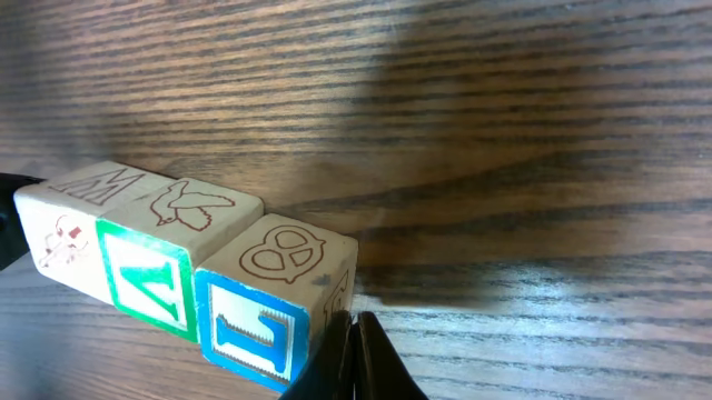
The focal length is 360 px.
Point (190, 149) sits 10.9 centimetres from the camera.
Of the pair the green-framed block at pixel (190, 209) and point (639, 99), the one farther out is the green-framed block at pixel (190, 209).
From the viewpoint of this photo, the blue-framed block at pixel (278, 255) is 8.9 centimetres away.
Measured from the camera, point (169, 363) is 16.1 centimetres away.
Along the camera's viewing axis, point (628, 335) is 8.4 centimetres out.
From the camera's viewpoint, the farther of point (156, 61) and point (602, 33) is point (156, 61).
